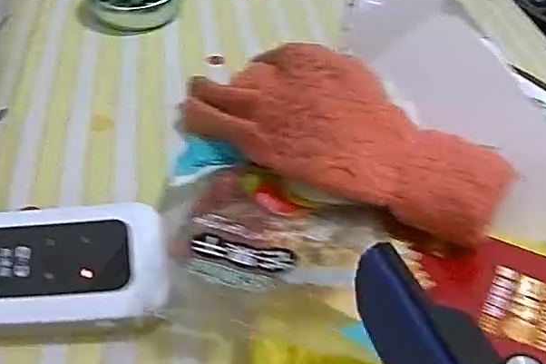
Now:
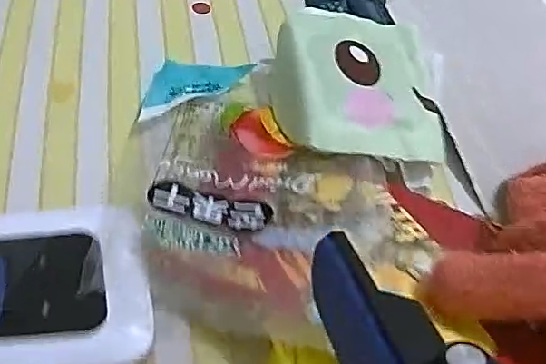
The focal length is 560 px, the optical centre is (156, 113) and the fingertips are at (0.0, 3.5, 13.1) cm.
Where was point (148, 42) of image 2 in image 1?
[171, 87]
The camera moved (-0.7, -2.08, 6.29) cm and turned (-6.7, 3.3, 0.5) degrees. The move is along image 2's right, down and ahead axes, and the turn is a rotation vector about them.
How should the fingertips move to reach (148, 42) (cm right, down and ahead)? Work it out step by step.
Match in image 1: (171, 87)
Lens distortion: small
With the camera's turn undone = (171, 87) rotated by (6.7, -3.3, -0.5) degrees = (138, 21)
Parallax in y = 21 − 42 = -21 px
Pixels from centre = 21 − 113 = -92 px
Depth = (focal length × move down − pixels from centre × move ahead) ÷ parallax = (560 × (-2.08) − (-92) × 6.29) ÷ (-21) = (-1164.8 − (-578.68)) ÷ (-21) = -586.12 ÷ (-21) = 27.9 cm
Right of the camera = (x − centre x) × depth ÷ focal length = (148 − 156) × 27.9 ÷ 560 = -0.4 cm
Down from the camera = (y − centre y) × depth ÷ focal length = (42 − 113) × 27.9 ÷ 560 = -3.5 cm
Offset = (right, down, depth) − fingertips = (-0.4, -3.5, 27.9) − (0.0, 3.5, 13.1) = (-0.4, -7.0, 14.8) cm
Between the fingers? no
